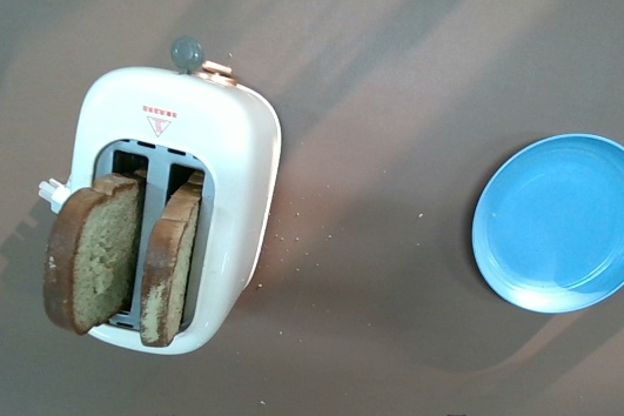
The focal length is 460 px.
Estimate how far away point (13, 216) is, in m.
0.500
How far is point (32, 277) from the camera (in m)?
0.521
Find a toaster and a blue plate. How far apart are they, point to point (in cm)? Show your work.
Toaster: pixel (227, 142), depth ≈ 32.3 cm
Blue plate: pixel (565, 221), depth ≈ 50.6 cm
Difference in the image plane ≈ 33.4 cm
Depth difference = 50.6 - 32.3 = 18.3 cm
Straight-line distance = √(difference in the image plane² + depth difference²) = √(33.4² + 18.3²) = 38.1 cm
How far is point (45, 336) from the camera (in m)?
0.543
